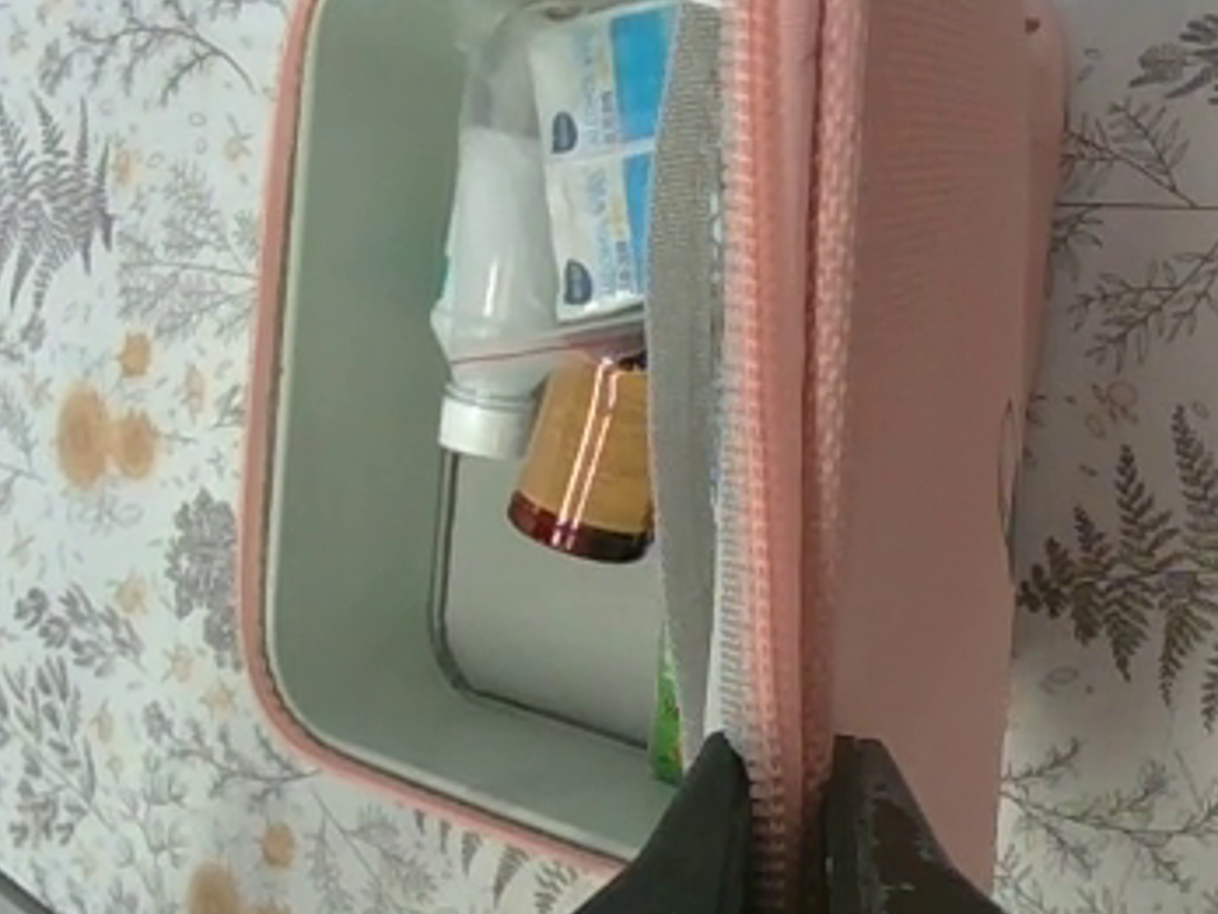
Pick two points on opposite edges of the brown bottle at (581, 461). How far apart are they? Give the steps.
True size ≈ 5.8 cm
Opposite edges: (581, 358), (581, 555)
Size in the image = 555 - 358 = 197 px
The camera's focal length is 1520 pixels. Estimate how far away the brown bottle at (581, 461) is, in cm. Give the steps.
Distance from the camera = focal length × true size / size in the image = 1520 × 5.8 / 197 = 44.8 cm
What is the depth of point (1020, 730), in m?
0.422
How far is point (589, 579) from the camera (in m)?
0.509
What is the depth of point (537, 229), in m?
0.444
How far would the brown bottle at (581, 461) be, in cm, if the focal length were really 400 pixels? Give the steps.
Distance from the camera = focal length × true size / size in the image = 400 × 5.8 / 197 = 11.8 cm
